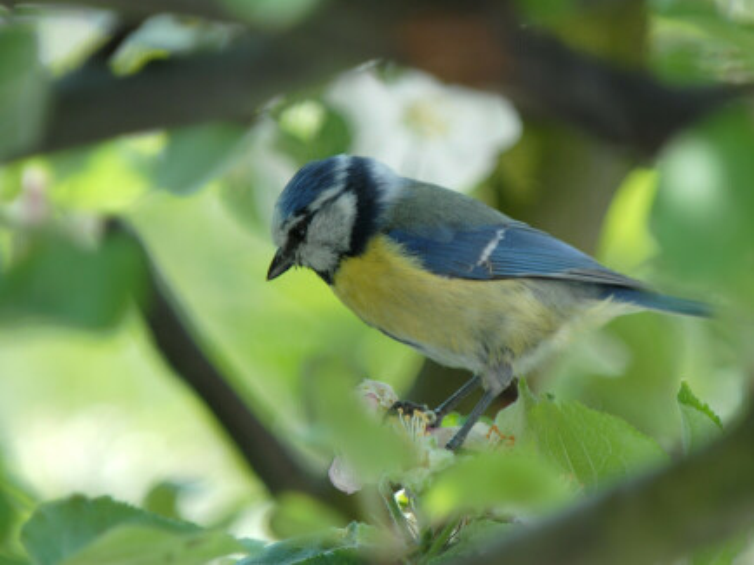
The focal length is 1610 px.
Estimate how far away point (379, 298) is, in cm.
38.7
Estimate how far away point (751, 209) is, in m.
0.191
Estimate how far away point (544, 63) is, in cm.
37.8
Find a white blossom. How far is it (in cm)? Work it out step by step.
Pixel: (426, 126)
Opposite edges: (327, 98), (511, 145)
Span in the image = √((511 − 327)² + (145 − 98)²) = 190 px
True span ≈ 4.5 cm
Depth = focal length × true span ÷ span in the image = 1610 × 4.5 ÷ 190 = 38.1 cm
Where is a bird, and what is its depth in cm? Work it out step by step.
Pixel: (447, 273)
Opposite edges: (277, 207), (711, 315)
Span in the image = √((711 − 277)² + (315 − 207)²) = 447 px
True span ≈ 10.9 cm
Depth = focal length × true span ÷ span in the image = 1610 × 10.9 ÷ 447 = 39.3 cm
